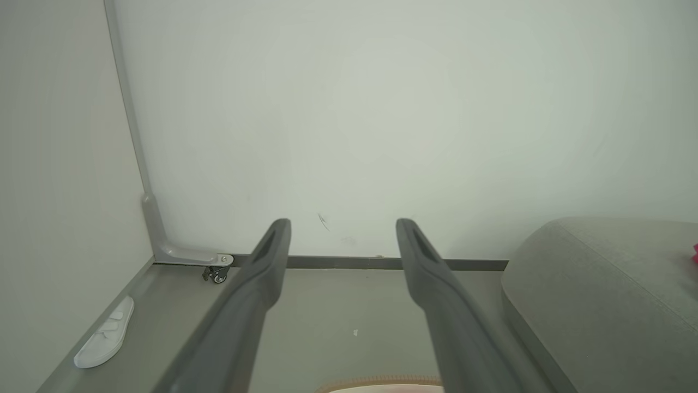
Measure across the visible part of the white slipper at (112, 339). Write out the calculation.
Physical span ≈ 5.5 cm
Endpoints: (99, 328), (120, 346)
Span in pixels = √((120 - 99)² + (346 - 328)²) = 28 px
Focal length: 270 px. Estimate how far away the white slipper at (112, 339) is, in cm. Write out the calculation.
Distance = focal length · physical span / span in pixels = 270 · 5.5 / 28 = 53.0 cm
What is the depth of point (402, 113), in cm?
63.0
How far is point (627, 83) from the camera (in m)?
0.629
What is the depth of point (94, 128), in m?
0.464
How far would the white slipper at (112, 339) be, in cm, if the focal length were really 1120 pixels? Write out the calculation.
Distance = focal length · physical span / span in pixels = 1120 · 5.5 / 28 = 220.0 cm
